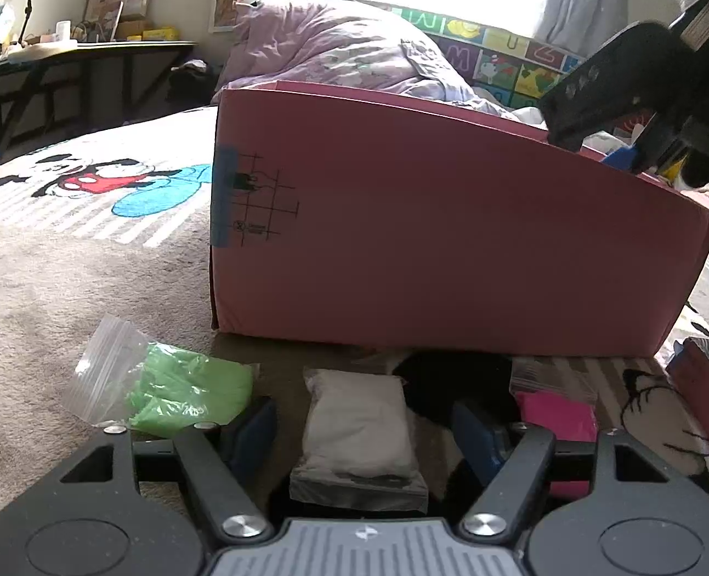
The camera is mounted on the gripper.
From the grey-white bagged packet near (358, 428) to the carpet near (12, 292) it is 222 mm.
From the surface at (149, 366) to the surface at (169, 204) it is 223 mm.
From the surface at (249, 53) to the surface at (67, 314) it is 1138 mm.
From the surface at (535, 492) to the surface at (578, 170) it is 138 mm.
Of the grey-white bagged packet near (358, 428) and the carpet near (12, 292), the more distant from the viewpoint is the carpet.
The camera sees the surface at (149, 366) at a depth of 147 mm.
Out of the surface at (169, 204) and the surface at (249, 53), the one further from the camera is the surface at (249, 53).
